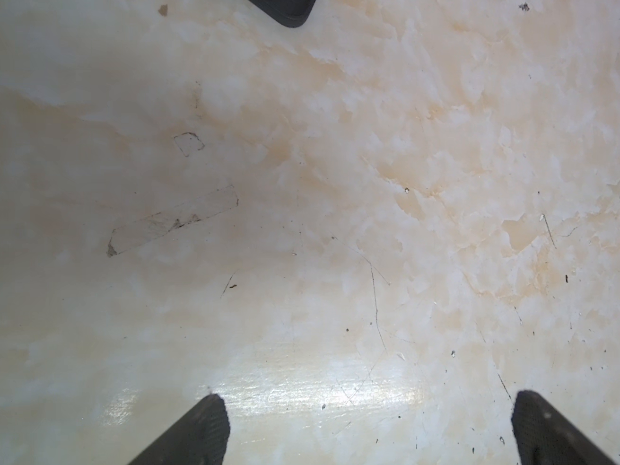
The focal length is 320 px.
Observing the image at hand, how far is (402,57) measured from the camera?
0.752ft

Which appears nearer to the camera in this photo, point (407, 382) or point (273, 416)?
point (273, 416)

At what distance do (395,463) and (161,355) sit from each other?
6.68 inches

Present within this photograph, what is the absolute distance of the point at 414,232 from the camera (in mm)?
228

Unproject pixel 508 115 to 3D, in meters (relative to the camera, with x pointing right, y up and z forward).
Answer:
(0.173, 0.096, 0.251)

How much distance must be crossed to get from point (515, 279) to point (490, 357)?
0.07 meters

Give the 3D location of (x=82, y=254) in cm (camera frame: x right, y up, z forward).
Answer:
(-11.2, -1.0, 18.5)

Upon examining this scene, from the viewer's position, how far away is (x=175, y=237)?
0.637 ft

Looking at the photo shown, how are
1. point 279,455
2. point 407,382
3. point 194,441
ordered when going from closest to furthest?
point 194,441, point 279,455, point 407,382

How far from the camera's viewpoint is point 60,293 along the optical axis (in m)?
0.18

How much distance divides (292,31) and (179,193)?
11.9cm

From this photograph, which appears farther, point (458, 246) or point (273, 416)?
point (458, 246)

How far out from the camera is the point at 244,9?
20.6 cm

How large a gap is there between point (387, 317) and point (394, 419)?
0.07m

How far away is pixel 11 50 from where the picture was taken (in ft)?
0.60

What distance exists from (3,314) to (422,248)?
23.3cm

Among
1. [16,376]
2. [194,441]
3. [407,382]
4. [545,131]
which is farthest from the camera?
[545,131]

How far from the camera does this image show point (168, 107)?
0.642 ft

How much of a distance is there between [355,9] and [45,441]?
29.2cm

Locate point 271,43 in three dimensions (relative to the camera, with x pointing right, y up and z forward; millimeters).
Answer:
(-22, 112, 209)

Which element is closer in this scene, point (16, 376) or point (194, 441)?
point (194, 441)

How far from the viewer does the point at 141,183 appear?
19.2 cm

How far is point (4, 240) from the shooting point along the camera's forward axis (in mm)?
180
